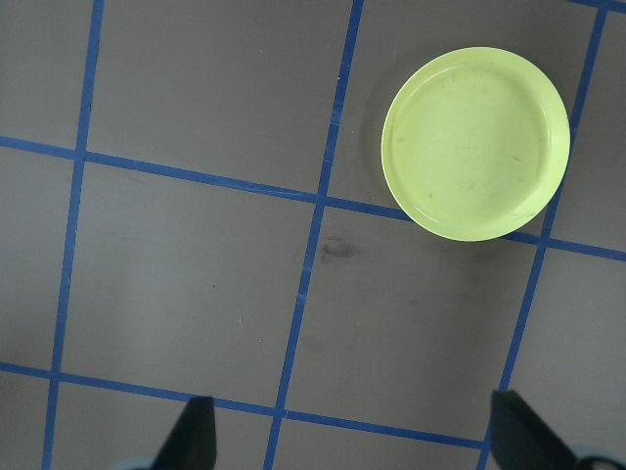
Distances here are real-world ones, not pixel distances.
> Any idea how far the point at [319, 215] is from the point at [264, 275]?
about 85 millimeters
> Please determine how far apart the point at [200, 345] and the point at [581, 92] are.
about 469 millimeters
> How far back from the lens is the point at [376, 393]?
about 498 millimeters
